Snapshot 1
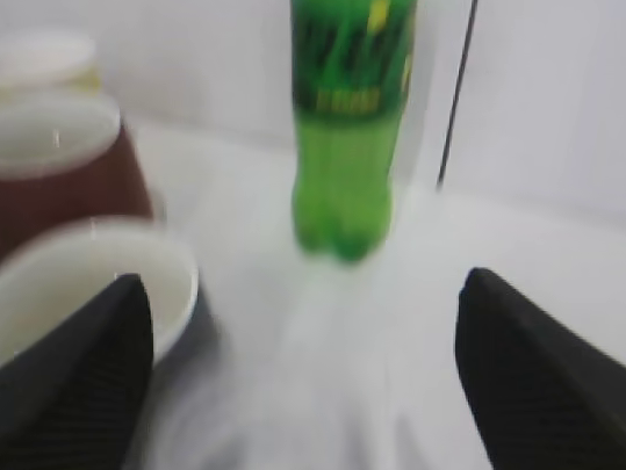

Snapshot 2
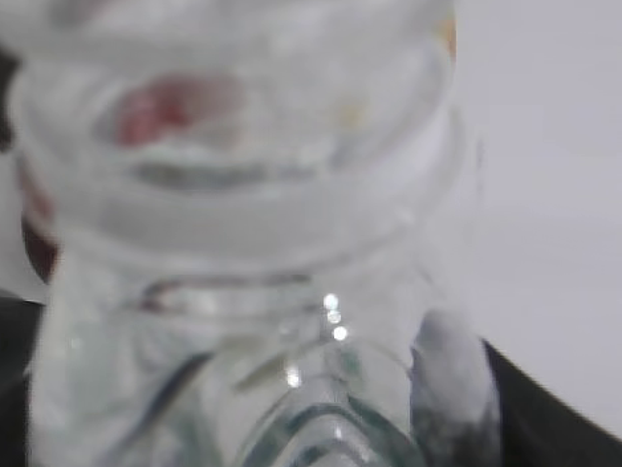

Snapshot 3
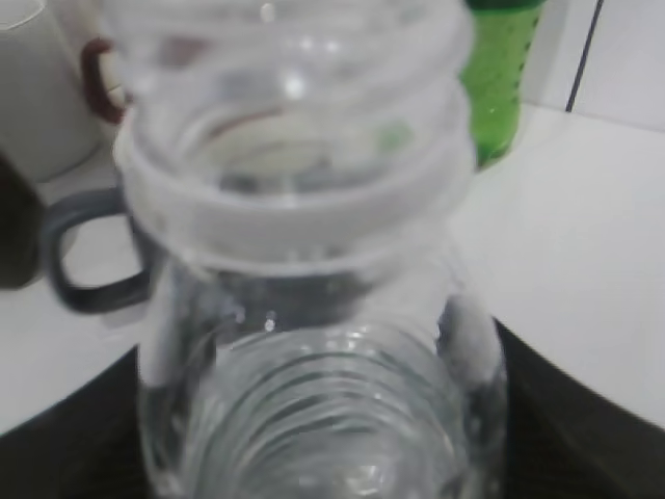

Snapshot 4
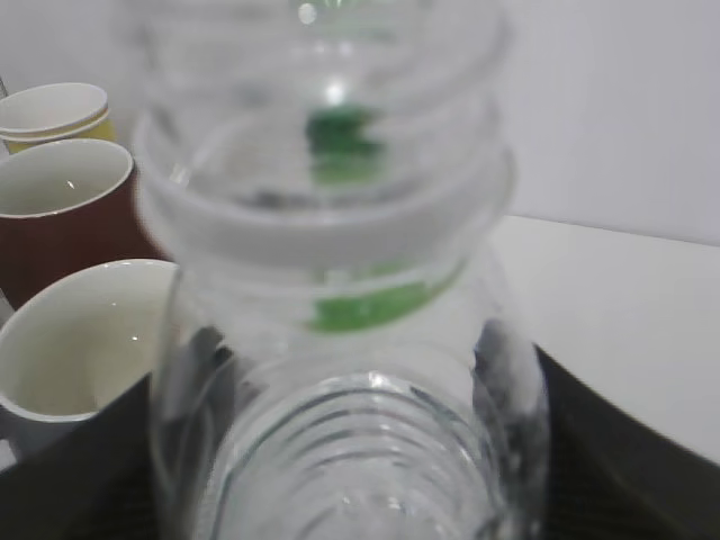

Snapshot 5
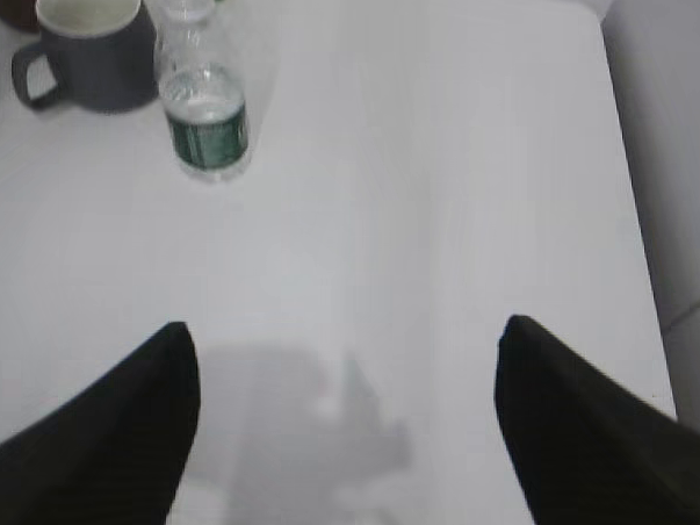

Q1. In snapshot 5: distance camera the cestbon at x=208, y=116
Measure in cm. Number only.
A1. 41.4

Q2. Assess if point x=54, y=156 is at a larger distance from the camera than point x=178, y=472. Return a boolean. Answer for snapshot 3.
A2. True

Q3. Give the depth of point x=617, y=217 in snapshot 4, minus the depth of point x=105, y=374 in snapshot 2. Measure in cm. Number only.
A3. 24.8

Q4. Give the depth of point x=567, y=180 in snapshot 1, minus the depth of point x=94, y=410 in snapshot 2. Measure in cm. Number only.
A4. 25.9

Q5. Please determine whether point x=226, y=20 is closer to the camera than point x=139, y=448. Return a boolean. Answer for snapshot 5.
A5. False

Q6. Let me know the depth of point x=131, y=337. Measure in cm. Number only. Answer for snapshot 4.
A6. 23.7

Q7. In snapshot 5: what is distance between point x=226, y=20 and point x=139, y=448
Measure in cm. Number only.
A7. 59.9

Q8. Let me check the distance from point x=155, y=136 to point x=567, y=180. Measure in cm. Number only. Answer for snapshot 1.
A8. 31.7

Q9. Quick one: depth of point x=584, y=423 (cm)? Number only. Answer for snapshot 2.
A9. 8.5

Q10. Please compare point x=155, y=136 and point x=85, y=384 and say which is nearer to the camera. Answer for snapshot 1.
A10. point x=85, y=384

